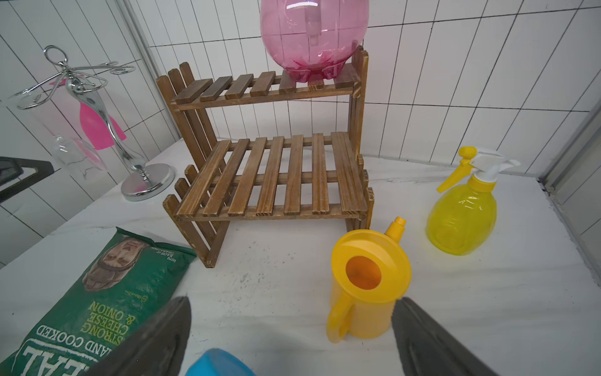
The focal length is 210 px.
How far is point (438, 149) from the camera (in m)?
0.574
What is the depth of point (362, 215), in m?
0.291
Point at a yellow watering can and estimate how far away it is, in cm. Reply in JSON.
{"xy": [370, 261], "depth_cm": 26.8}
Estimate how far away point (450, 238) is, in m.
0.365
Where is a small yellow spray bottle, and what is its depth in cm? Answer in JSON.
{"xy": [462, 218], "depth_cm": 33.9}
